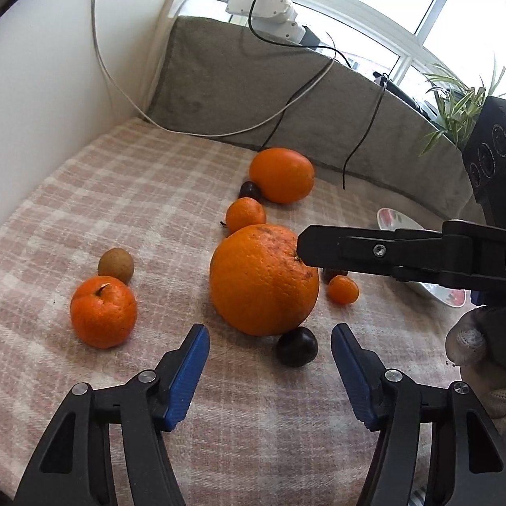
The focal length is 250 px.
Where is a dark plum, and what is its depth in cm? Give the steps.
Position in the image: (296, 345)
Endpoints: (276, 358), (316, 338)
Apparent span = √((316 − 276)² + (358 − 338)²) = 45 px
Physical span ≈ 2.8 cm
Depth = focal length × physical span ÷ apparent span = 250 × 2.8 ÷ 45 = 15.6 cm
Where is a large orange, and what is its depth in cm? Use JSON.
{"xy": [264, 279], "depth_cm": 13.0}
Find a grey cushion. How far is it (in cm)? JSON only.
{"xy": [256, 88], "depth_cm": 30.3}
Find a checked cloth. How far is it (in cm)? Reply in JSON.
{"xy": [116, 199], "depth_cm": 19.1}
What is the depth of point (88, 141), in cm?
22.3
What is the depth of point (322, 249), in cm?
10.6
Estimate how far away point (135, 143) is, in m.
0.265
